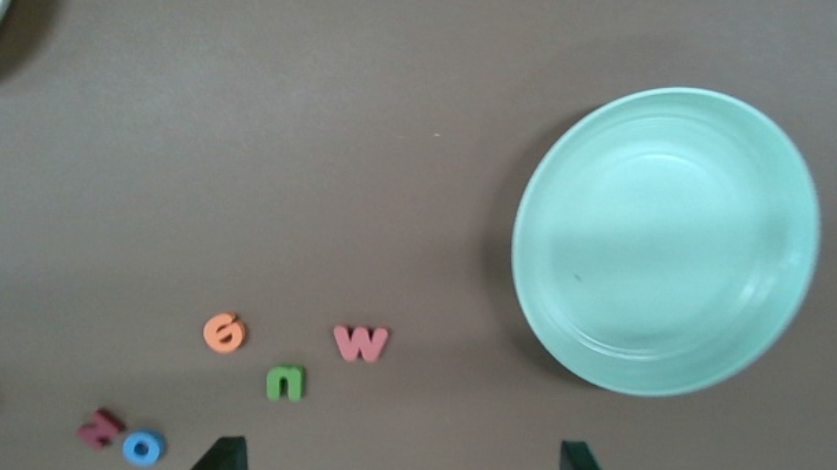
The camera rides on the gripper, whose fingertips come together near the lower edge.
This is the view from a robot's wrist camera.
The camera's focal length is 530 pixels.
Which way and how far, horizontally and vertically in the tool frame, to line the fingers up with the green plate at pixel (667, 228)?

16.3 centimetres right / 5.7 centimetres up

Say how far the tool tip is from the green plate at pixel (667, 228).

26.4 centimetres

